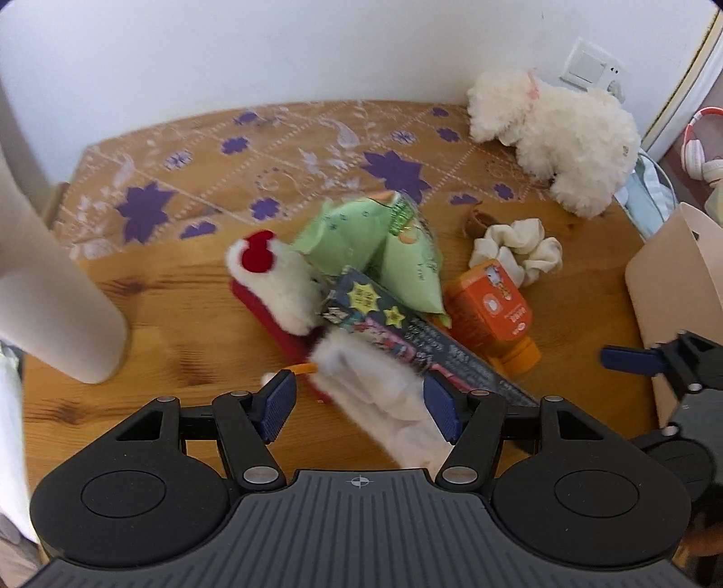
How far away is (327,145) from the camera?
0.33 m

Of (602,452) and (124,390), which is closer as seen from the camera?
(602,452)

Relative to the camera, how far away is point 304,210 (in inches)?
11.19

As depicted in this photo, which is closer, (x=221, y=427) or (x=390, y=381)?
(x=221, y=427)

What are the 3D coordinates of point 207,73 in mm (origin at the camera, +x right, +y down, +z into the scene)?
(-180, -259, 299)

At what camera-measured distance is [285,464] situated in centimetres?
18.8

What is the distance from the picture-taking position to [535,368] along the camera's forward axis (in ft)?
0.80

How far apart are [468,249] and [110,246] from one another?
32.8 centimetres

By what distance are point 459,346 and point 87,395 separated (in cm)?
26.5

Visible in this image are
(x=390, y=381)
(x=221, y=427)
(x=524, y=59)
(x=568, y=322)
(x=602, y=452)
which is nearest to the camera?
(x=602, y=452)

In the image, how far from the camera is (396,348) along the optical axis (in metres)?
0.17

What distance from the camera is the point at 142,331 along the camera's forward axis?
21.3 cm

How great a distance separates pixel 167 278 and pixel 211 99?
9.70 inches

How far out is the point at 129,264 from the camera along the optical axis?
23.6 centimetres

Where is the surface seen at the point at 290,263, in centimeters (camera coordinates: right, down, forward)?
(-4.3, -1.9, 19.9)

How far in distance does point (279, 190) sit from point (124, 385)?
0.694ft

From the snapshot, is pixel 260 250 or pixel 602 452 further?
pixel 260 250

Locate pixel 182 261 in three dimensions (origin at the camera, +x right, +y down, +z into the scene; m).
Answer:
(-0.145, -0.028, 0.245)

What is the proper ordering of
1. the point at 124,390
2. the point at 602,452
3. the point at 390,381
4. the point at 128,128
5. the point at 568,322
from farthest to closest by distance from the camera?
the point at 128,128
the point at 568,322
the point at 124,390
the point at 390,381
the point at 602,452

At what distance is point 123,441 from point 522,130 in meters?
0.45

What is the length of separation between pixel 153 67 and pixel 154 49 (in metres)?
0.02

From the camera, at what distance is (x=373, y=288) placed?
0.585ft

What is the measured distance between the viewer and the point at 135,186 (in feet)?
0.91
